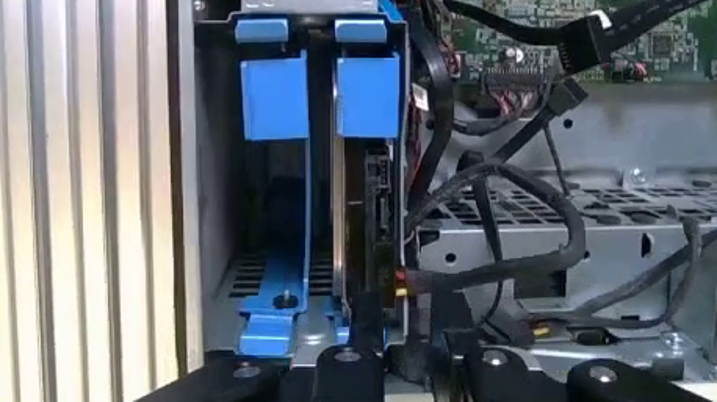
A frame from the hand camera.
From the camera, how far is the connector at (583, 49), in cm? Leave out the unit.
16.9
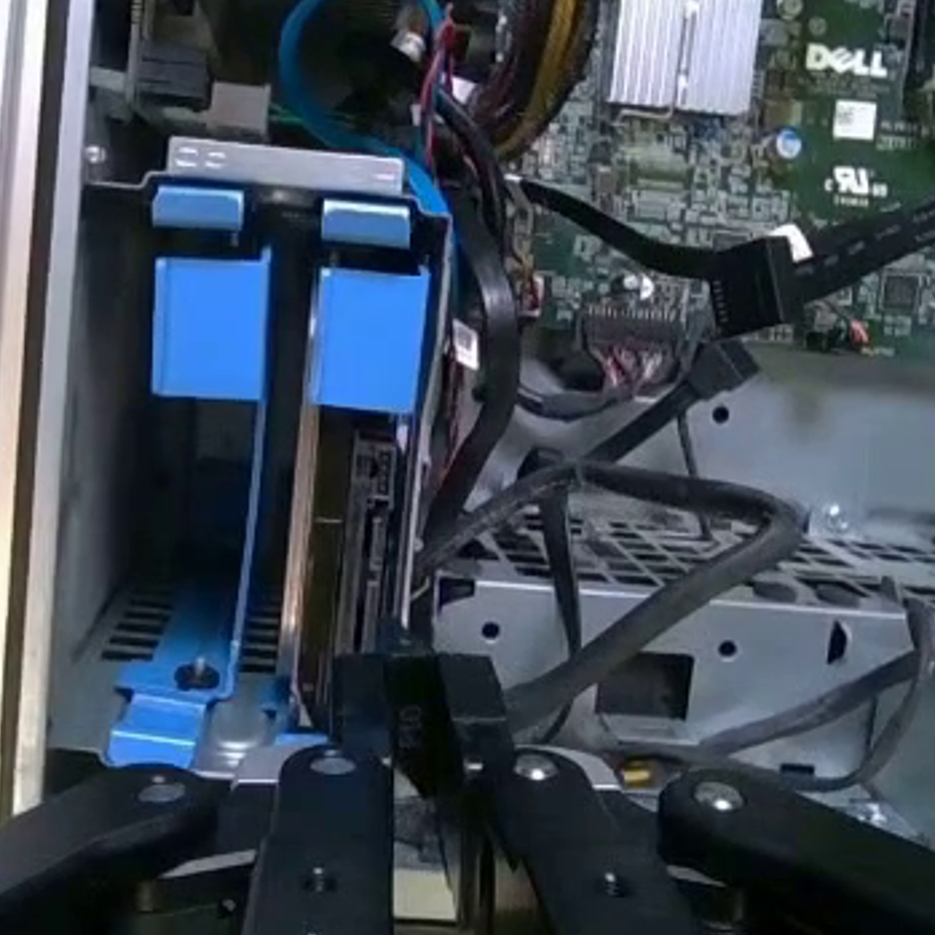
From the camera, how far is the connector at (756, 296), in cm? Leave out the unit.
16.3
